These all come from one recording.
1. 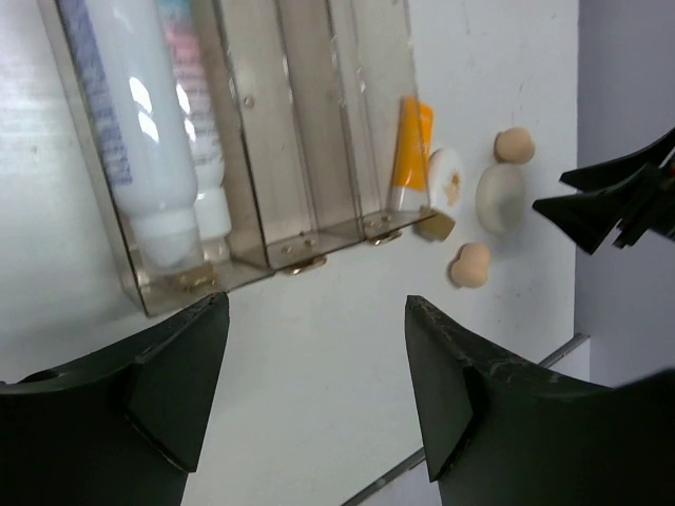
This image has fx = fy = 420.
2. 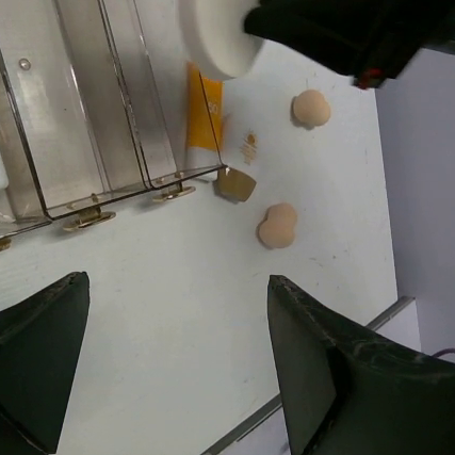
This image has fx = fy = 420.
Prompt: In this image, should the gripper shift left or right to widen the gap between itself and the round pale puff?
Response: left

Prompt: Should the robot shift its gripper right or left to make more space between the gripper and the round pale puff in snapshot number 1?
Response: left

